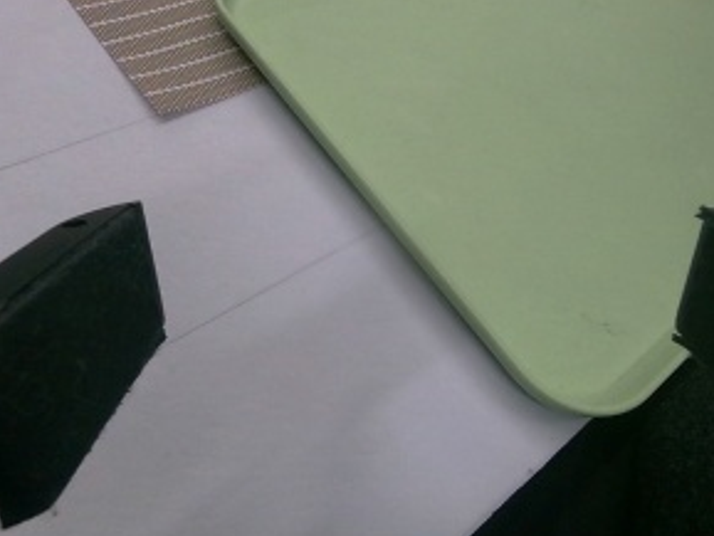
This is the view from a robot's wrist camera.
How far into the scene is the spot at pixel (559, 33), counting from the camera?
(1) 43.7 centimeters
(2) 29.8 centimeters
2

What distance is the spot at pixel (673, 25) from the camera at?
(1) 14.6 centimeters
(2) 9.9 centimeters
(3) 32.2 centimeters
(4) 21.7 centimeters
3

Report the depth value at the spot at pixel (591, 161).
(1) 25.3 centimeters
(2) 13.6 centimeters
1

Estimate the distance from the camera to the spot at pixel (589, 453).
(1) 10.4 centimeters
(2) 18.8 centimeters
2

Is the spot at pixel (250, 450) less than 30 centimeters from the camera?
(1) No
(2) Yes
2

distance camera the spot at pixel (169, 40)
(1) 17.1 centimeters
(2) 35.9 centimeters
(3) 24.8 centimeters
3

